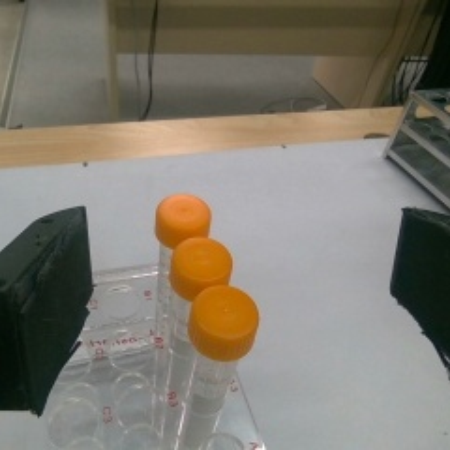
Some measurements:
grip width for the orange cap seen at (224, 312) = 1.9 cm
the orange cap seen at (224, 312) z distance from camera = 12.1 cm
